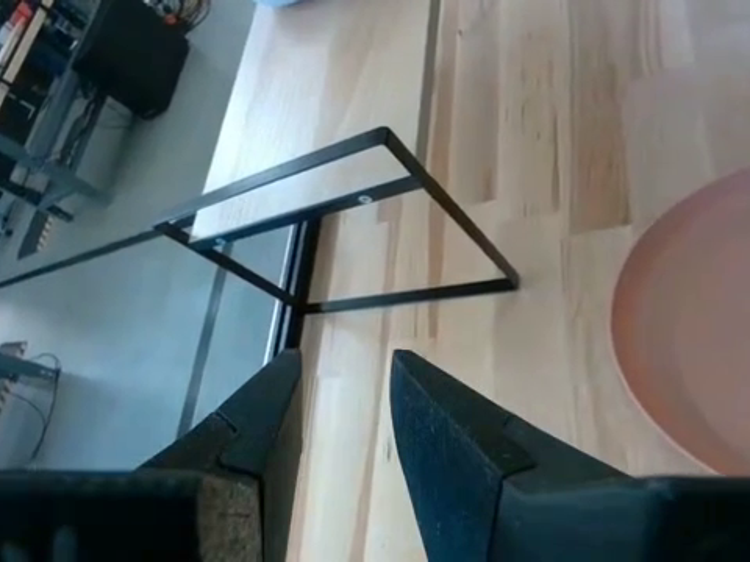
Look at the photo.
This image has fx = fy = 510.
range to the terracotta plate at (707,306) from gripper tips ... 28 cm
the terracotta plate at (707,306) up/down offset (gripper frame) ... down 5 cm
